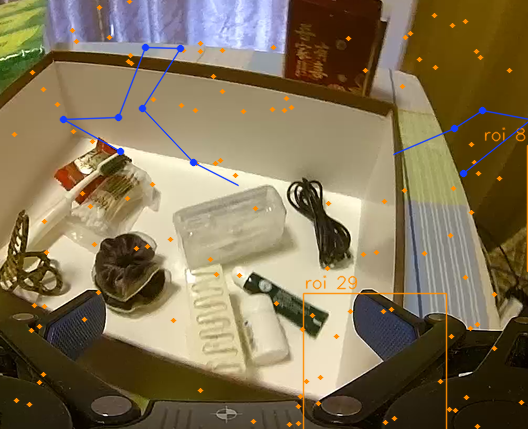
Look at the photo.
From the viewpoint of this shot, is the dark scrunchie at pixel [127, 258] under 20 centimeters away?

No.

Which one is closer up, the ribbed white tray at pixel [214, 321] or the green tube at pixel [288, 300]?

ribbed white tray

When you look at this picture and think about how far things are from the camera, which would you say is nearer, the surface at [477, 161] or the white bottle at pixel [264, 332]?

white bottle at pixel [264, 332]

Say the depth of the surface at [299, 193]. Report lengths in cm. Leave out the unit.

38.2

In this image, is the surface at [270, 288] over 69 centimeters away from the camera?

No.

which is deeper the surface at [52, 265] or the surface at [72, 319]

surface at [52, 265]

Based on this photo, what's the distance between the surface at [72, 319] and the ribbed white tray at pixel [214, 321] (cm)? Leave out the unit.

16.0

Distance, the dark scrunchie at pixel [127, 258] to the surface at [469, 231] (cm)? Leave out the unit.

33.5

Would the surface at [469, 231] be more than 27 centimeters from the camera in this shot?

Yes.

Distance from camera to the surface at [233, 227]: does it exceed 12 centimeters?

Yes.

